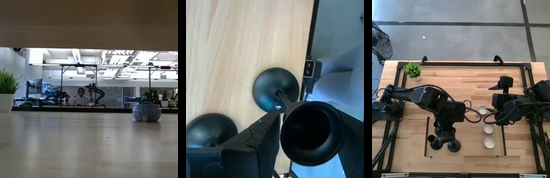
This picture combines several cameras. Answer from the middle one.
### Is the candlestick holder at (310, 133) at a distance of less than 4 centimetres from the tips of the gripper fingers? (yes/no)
yes

